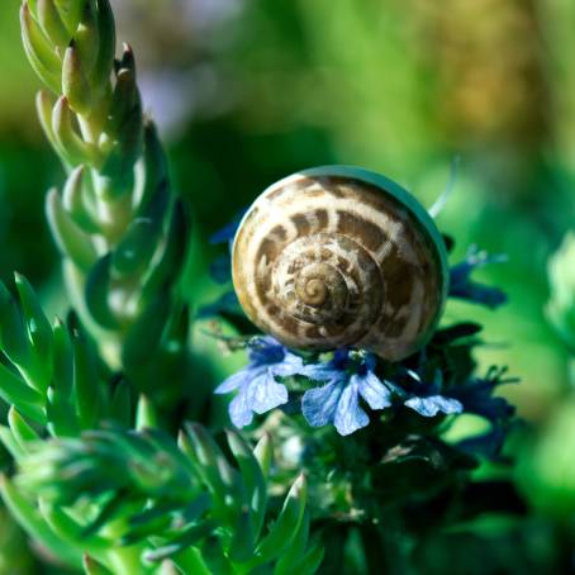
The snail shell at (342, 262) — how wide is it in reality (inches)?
roughly 0.7 in
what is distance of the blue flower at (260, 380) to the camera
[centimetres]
roughly 12.9 cm
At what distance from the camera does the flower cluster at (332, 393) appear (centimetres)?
roughly 12.8 cm
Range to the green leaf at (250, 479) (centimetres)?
roughly 12.0 cm
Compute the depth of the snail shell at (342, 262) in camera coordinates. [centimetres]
roughly 12.8 cm
